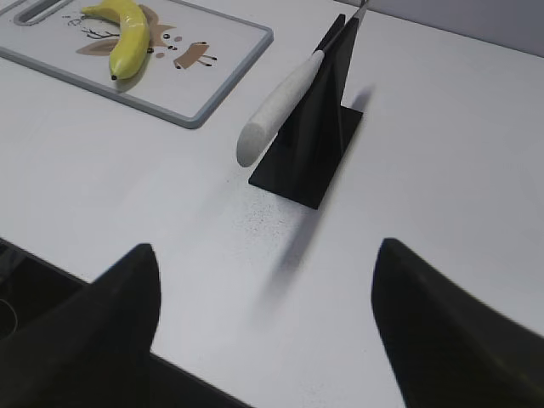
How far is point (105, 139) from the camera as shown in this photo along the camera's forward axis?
1.528ft

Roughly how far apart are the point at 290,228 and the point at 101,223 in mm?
181

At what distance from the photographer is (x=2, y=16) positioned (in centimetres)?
59.3

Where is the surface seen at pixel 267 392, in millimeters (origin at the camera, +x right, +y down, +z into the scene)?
(-5, 154, 318)

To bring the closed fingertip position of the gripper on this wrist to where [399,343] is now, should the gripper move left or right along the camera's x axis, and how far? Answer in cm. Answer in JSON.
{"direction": "right", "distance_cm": 3.2}

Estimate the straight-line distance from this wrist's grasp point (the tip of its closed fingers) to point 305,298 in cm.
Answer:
25.4

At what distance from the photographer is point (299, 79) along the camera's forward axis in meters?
0.318

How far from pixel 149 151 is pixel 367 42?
349mm

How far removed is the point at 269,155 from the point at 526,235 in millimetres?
269

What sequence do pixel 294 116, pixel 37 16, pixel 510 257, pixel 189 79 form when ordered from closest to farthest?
pixel 294 116
pixel 510 257
pixel 189 79
pixel 37 16

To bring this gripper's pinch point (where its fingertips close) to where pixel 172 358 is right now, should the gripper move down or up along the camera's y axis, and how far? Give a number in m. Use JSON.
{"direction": "down", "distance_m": 0.108}

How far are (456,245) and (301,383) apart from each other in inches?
7.78

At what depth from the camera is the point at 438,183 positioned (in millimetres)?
448

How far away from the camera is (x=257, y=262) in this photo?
382 mm

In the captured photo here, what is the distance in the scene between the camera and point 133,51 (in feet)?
1.686

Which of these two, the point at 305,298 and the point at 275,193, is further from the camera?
the point at 275,193

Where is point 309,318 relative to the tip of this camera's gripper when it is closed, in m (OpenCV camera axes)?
(0.032, 0.084, 0.232)

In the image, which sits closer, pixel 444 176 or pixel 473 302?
pixel 473 302

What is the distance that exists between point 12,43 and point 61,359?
2.037ft

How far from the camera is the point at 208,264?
379mm

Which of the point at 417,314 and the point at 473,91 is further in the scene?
the point at 473,91

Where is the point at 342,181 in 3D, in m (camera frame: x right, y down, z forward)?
(0.073, -0.007, 0.444)

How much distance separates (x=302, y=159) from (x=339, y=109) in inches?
2.55

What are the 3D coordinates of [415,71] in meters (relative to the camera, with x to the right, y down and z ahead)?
(0.190, -0.157, 0.564)

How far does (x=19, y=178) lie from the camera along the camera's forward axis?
0.428 metres

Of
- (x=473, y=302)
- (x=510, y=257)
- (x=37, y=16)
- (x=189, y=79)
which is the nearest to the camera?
(x=473, y=302)

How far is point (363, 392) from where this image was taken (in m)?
0.321
